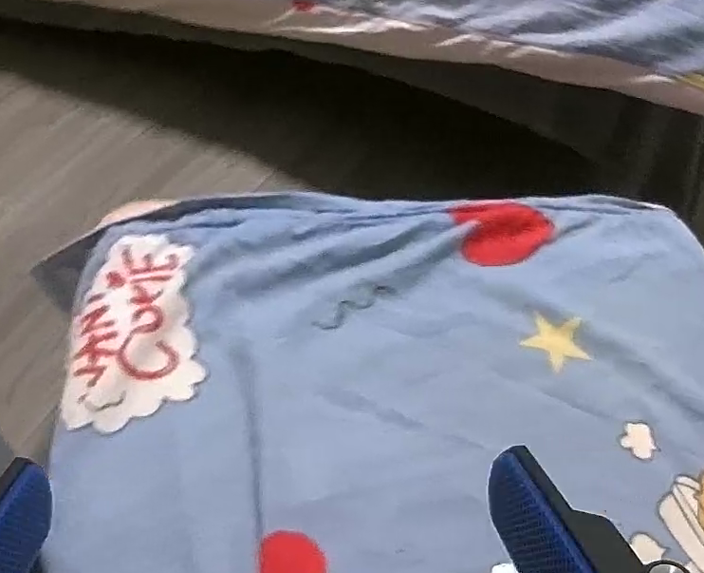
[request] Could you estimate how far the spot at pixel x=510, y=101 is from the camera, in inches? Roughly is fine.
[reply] The camera is separated from the spot at pixel x=510, y=101 by 28 in.
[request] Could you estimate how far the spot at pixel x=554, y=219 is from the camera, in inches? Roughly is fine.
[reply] The camera is separated from the spot at pixel x=554, y=219 by 18 in.
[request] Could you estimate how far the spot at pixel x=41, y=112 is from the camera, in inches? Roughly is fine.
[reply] The camera is separated from the spot at pixel x=41, y=112 by 35 in.
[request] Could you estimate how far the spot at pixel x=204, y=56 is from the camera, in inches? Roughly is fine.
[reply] The camera is separated from the spot at pixel x=204, y=56 by 41 in.
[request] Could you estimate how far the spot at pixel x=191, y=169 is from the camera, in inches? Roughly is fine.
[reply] The camera is separated from the spot at pixel x=191, y=169 by 33 in.
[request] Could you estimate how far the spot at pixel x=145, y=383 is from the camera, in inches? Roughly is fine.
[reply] The camera is separated from the spot at pixel x=145, y=383 by 12 in.
